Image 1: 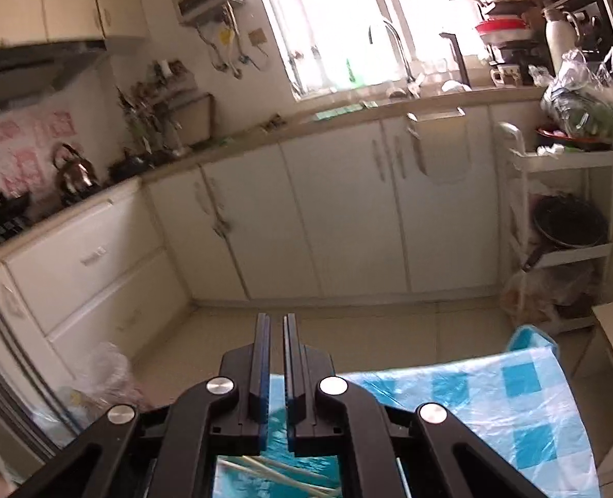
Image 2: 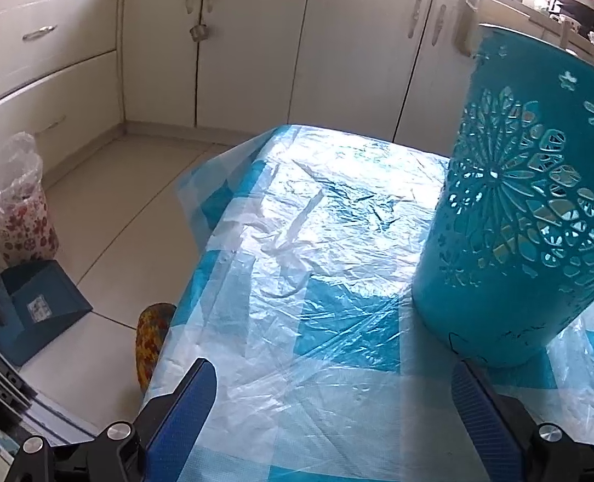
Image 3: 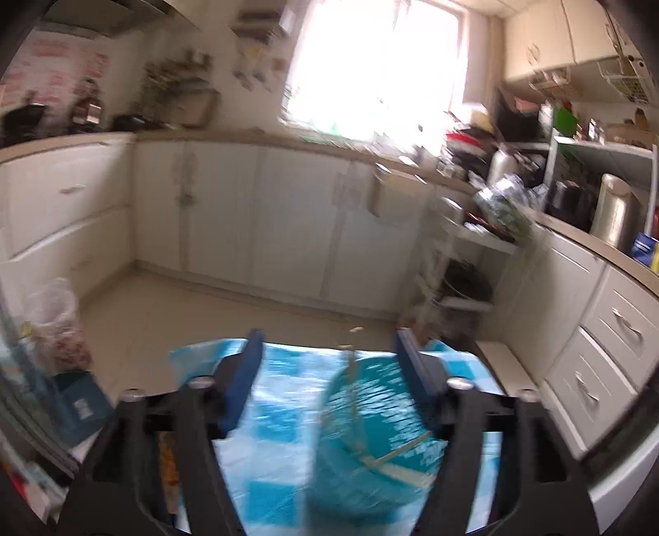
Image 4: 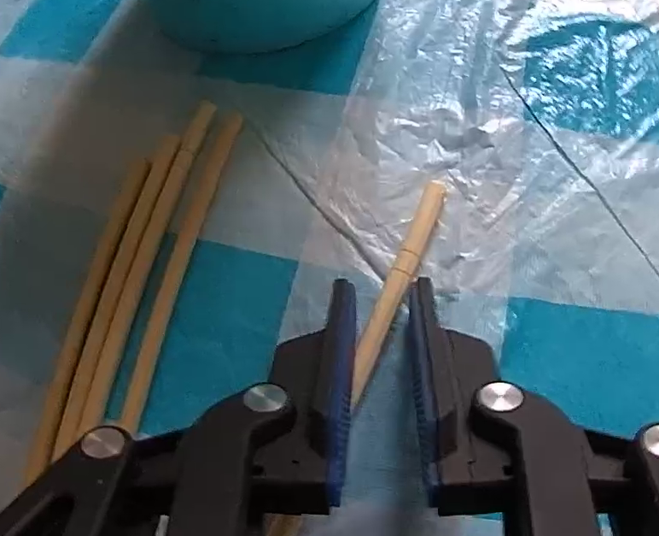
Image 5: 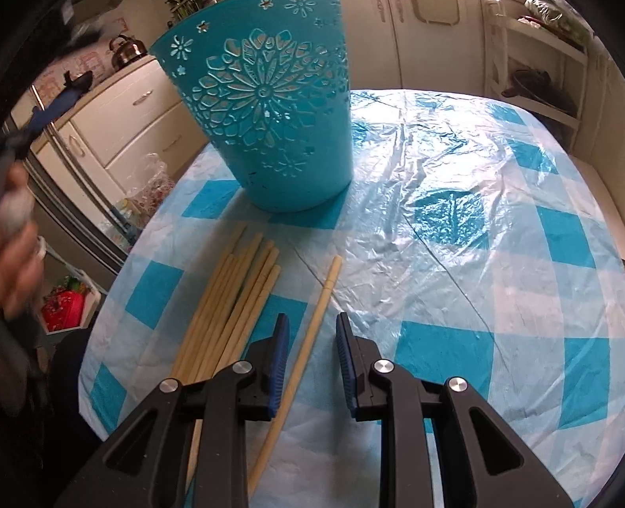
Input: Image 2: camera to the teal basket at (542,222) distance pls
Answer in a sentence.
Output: From the lens, the teal basket at (542,222) is about 10.6 centimetres away.
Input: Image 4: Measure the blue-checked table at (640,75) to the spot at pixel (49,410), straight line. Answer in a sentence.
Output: Between the blue-checked table at (640,75) and the spot at pixel (49,410), the distance is 21.4 centimetres.
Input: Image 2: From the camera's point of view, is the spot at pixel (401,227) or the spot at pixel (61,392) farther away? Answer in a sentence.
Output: Between the spot at pixel (61,392) and the spot at pixel (401,227), the object deeper in the scene is the spot at pixel (61,392).
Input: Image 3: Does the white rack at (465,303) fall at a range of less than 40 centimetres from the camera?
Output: no
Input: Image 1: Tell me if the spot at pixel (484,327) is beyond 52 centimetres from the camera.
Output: yes
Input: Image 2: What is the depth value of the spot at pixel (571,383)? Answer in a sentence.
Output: In camera coordinates, the spot at pixel (571,383) has a depth of 15.2 centimetres.
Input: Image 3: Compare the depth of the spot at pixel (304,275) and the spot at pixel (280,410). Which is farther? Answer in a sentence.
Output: As for the spot at pixel (304,275) and the spot at pixel (280,410), the farther away is the spot at pixel (304,275).
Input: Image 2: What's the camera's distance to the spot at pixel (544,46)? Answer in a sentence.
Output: The camera sees the spot at pixel (544,46) at a depth of 7.7 centimetres.
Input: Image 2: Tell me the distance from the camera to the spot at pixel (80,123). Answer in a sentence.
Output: Looking through the camera, the spot at pixel (80,123) is about 103.6 centimetres away.
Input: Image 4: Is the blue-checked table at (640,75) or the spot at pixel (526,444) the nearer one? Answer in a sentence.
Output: Looking at the blue-checked table at (640,75) and the spot at pixel (526,444), what sits nearer the lens is the spot at pixel (526,444).
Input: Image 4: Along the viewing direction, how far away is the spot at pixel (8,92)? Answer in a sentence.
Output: From the lens, the spot at pixel (8,92) is about 17.8 centimetres away.
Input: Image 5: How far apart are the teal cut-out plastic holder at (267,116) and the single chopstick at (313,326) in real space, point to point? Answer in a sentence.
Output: The straight-line distance between the teal cut-out plastic holder at (267,116) and the single chopstick at (313,326) is 12.2 centimetres.
